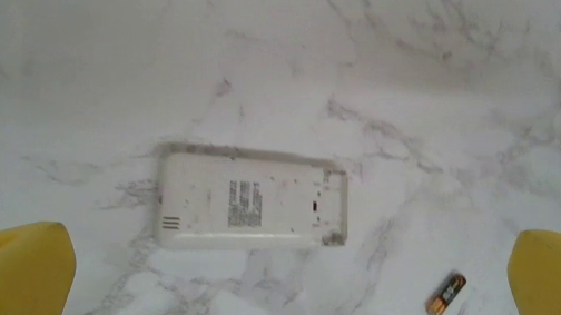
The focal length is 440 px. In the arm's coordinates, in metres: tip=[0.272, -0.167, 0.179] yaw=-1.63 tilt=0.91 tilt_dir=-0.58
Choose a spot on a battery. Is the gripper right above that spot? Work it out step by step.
Battery: pixel (443, 296)
Going straight down, the gripper lands at: (127, 230)
Gap right in the image ~ 0.235 m
Gap up in the image ~ -0.049 m
Image right, in the arm's axes = (cos(yaw), sin(yaw)) = (cos(-1.63), sin(-1.63)) = (-0.059, -0.998)
Image up, in the arm's axes = (-sin(yaw), cos(yaw)) = (0.998, -0.059)
Move = gap right * image right + gap up * image up = 0.235 * (-0.059, -0.998) + (-0.049) * (0.998, -0.059) = (-0.063, -0.232) m
New position = tip + move = (0.272, -0.167) + (-0.063, -0.232) = (0.209, -0.399) m
Length of the move = sqrt((-0.063)**2 + (-0.232)**2) = 0.240 m
Lined up (within 0.02 m)? 0.240 >= 0.02, so no
